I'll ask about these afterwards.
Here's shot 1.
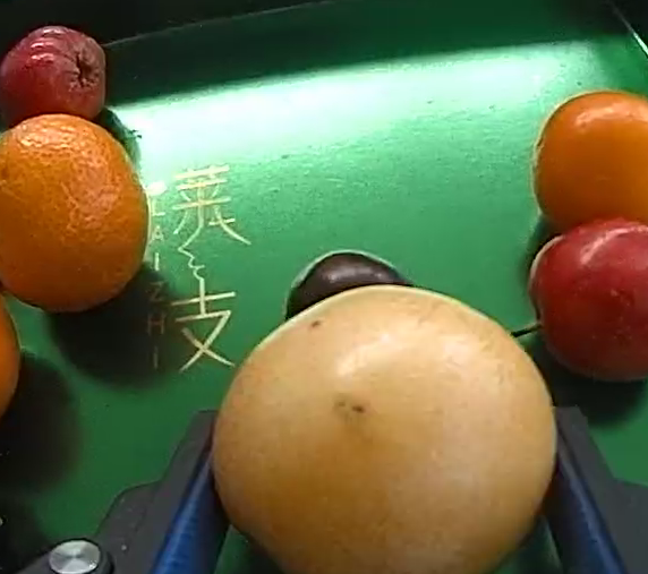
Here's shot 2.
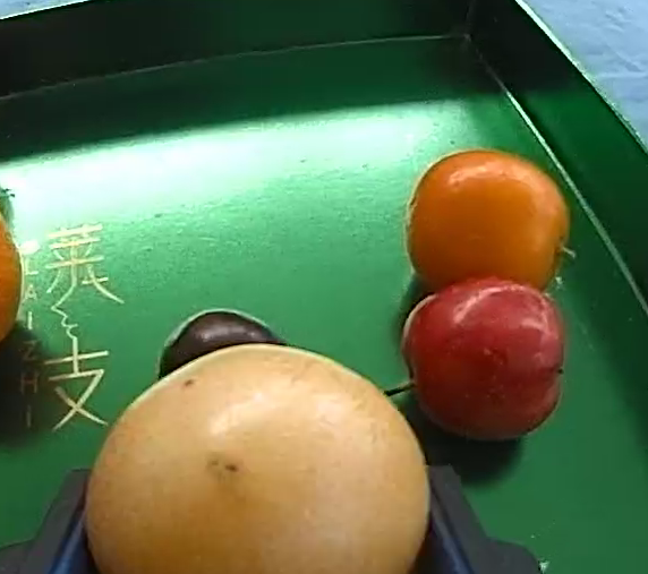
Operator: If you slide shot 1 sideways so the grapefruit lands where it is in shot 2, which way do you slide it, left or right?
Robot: left
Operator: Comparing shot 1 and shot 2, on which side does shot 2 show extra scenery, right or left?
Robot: right
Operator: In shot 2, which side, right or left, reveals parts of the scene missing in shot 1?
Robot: right
